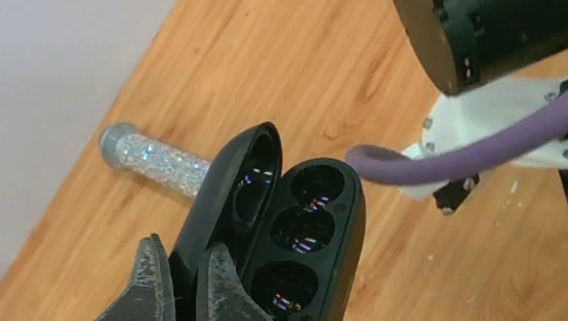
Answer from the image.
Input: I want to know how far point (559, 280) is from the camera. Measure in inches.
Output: ~14.7 inches
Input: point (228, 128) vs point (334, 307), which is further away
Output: point (228, 128)
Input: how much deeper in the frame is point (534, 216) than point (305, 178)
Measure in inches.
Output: ~9.2 inches
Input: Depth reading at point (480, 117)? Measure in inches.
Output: ~10.9 inches
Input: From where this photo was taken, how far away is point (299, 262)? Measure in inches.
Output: ~5.8 inches
